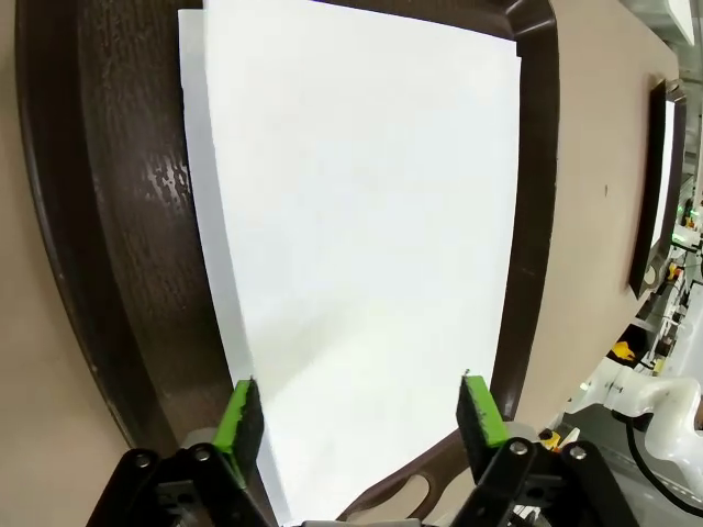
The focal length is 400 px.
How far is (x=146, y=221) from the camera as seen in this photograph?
0.135 m

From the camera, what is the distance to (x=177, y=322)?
15.3 centimetres

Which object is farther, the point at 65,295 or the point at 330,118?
the point at 330,118

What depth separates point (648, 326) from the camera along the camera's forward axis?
202.5cm

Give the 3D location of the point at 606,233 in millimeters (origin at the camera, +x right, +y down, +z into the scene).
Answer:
(331, -43, 434)

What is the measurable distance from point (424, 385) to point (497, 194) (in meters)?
0.142

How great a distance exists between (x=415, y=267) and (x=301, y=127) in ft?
0.348

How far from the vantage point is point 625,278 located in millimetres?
570

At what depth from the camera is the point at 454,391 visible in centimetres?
29.8

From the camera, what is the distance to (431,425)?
0.967ft

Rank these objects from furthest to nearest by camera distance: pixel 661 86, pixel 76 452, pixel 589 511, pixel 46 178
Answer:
pixel 661 86
pixel 76 452
pixel 46 178
pixel 589 511

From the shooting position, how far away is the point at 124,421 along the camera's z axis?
0.436ft

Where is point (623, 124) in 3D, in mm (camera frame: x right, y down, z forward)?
(344, -179, 392)

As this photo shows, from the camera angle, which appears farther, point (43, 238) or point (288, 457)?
point (288, 457)

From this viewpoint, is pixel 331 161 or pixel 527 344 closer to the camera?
pixel 331 161

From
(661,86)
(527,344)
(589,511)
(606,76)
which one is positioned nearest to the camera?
(589,511)

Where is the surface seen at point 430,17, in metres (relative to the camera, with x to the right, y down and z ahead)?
(0.042, -0.131, 0.177)

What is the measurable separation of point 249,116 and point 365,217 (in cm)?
7.6

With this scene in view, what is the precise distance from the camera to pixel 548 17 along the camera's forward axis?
0.660ft

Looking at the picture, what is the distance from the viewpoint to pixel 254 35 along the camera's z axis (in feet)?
0.436

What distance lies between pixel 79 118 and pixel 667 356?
2.790 meters

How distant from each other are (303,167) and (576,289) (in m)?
0.386

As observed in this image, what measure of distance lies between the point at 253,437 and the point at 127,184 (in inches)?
3.90
